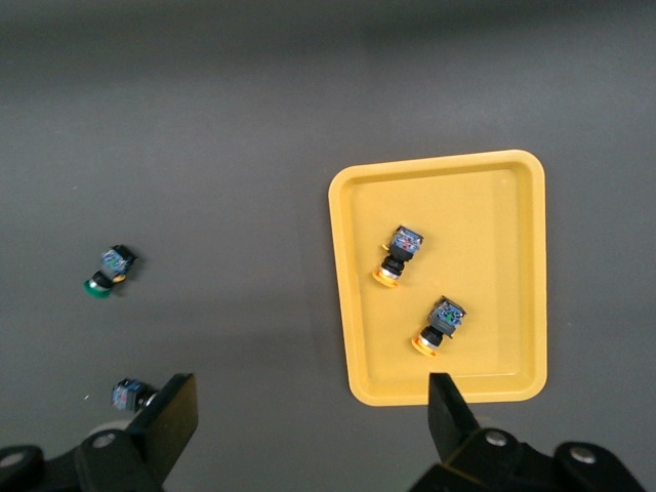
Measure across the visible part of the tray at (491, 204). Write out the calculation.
Physical span ≈ 26.8 cm
Edges: (338, 290), (547, 273)
Span in pixels = √((547 - 338)² + (290 - 273)²) = 210 px
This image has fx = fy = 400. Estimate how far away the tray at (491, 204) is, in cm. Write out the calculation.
Depth = focal length · physical span / span in pixels = 400 · 26.8 / 210 = 51.0 cm
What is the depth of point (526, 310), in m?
0.529
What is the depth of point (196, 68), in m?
0.530
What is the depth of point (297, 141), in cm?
53.2
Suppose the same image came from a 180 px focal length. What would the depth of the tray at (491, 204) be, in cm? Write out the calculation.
Depth = focal length · physical span / span in pixels = 180 · 26.8 / 210 = 23.0 cm
